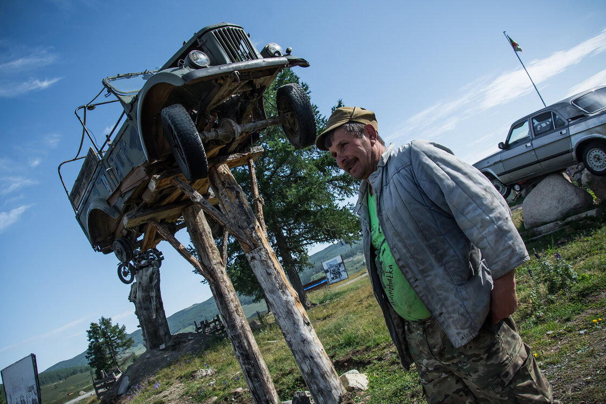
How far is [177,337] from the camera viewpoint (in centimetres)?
1619

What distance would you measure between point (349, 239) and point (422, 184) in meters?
16.3

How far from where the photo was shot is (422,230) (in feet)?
6.20

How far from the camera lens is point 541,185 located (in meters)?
8.99

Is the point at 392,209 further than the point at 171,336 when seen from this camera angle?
No

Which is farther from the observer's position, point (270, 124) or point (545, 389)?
point (270, 124)

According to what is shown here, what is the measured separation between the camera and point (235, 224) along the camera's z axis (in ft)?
17.8

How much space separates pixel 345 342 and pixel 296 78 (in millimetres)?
14399

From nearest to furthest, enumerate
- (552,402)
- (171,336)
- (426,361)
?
(552,402)
(426,361)
(171,336)

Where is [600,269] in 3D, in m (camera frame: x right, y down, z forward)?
(3.90, 0.88, 5.01)

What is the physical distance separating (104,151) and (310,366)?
4941 millimetres

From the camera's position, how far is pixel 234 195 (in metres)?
5.58

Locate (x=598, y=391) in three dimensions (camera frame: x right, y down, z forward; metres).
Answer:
(2.08, 1.34, 2.68)

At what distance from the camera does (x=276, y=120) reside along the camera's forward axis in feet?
17.9

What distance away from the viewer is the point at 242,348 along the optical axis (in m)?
6.14

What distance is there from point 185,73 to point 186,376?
9863 mm

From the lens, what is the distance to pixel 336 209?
1752 cm

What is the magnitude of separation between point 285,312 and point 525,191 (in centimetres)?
896

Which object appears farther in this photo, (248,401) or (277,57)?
(248,401)

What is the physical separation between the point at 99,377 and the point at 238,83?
51.9 meters

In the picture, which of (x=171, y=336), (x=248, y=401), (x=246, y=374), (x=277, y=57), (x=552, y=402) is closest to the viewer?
(x=552, y=402)

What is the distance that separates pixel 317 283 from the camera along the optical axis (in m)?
39.1

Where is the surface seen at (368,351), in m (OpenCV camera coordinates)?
(1.13, 2.61, 6.55)
